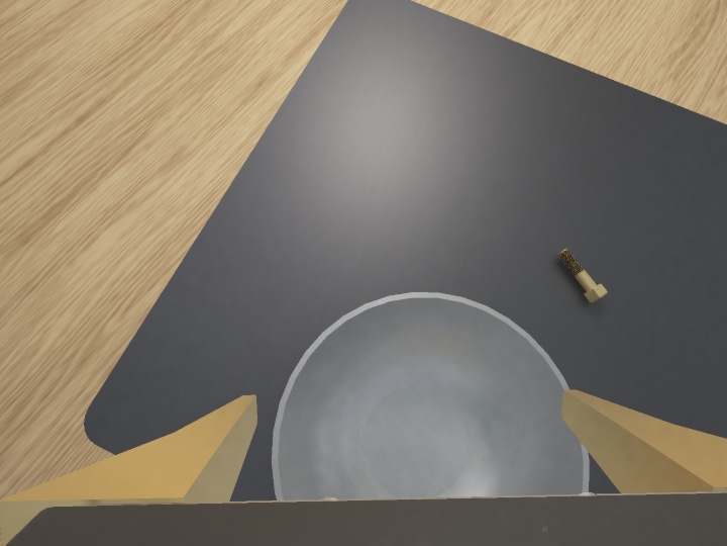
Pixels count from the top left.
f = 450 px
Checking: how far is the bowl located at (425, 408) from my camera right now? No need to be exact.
27 centimetres

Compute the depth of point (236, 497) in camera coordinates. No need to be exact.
25 centimetres

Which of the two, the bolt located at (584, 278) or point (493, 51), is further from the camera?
point (493, 51)

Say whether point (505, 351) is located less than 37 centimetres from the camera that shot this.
yes

